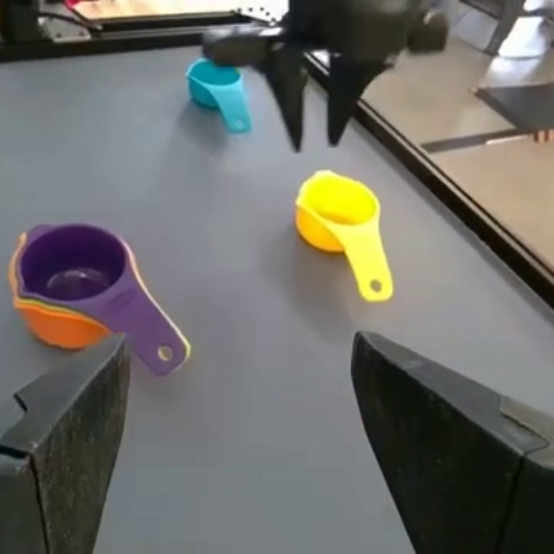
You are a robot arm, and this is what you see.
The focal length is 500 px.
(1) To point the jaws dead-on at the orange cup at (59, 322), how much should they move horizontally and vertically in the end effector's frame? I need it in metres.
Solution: left by 0.110, then down by 0.089
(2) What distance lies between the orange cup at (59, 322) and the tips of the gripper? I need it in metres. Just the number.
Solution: 0.251
